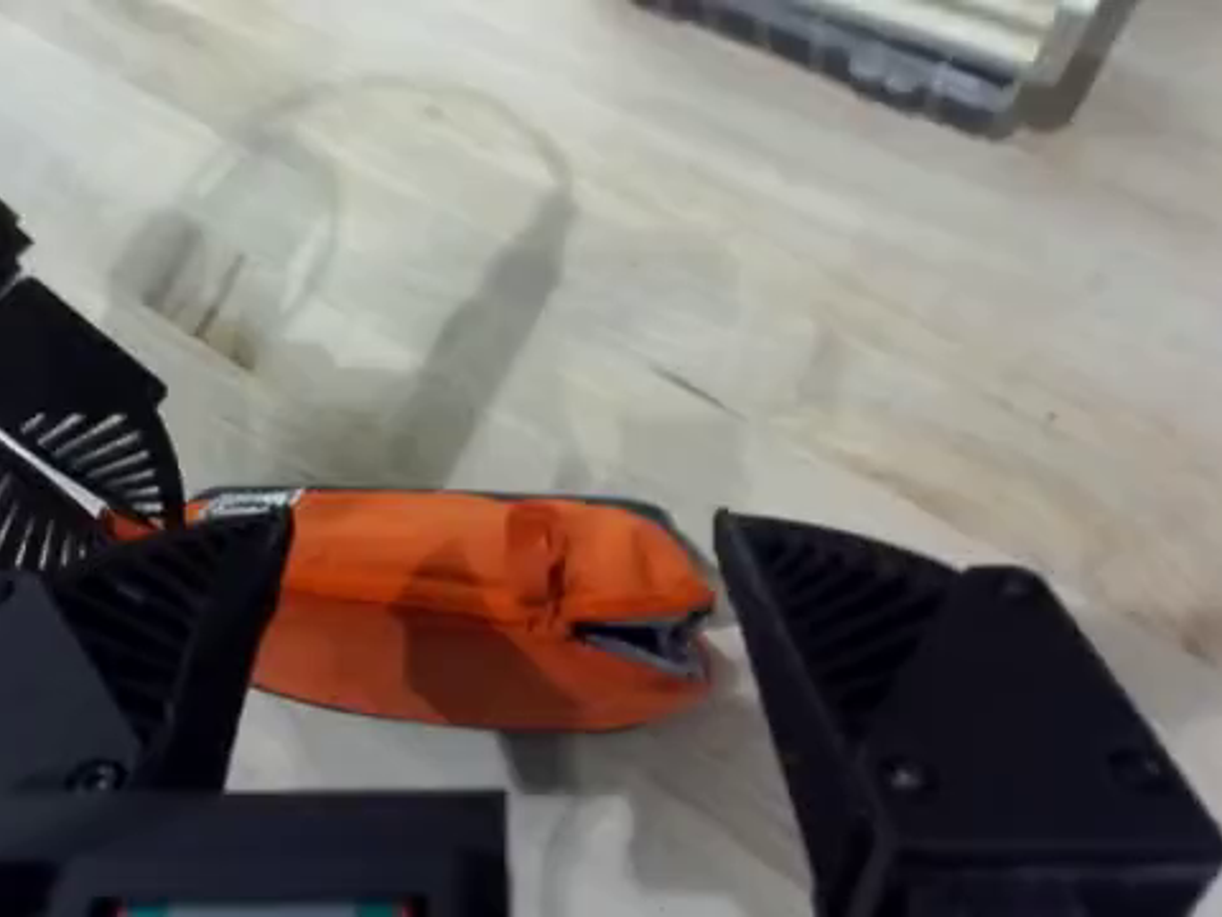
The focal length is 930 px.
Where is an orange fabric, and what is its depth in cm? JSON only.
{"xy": [441, 587], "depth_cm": 27.5}
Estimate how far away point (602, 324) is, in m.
0.381
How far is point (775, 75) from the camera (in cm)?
38.3
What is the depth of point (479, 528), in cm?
29.4
